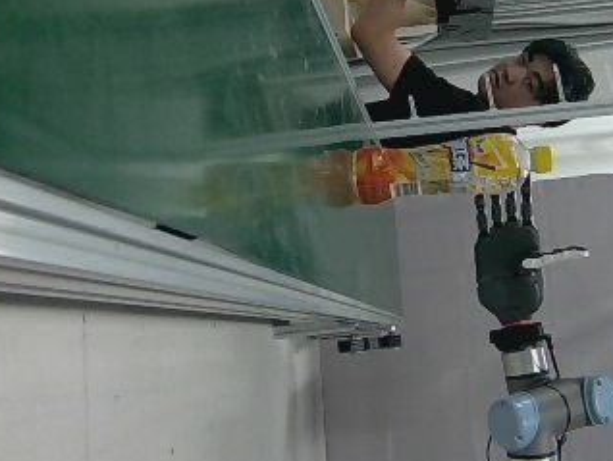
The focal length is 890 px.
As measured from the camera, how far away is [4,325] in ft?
2.030

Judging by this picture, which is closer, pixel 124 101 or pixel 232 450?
pixel 124 101

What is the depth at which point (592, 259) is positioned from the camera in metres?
1.792

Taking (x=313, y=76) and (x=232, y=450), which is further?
(x=232, y=450)

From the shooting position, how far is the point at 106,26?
0.273 m

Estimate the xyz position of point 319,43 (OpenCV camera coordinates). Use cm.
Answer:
(1.1, -16.3, 76.9)

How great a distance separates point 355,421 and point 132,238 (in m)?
1.614

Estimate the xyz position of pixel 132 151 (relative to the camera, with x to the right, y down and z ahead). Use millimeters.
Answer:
(-55, -25, 287)

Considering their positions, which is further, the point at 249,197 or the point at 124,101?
the point at 249,197

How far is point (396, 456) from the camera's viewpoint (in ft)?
5.976

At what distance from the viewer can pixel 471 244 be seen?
1828 mm

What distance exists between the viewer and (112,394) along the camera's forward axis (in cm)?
79.0

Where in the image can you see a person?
(500,80)

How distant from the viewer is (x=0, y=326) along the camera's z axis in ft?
2.012

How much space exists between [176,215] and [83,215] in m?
0.081

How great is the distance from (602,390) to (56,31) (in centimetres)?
126.7

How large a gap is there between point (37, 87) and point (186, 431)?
792 millimetres

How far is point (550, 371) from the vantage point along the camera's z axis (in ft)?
4.721
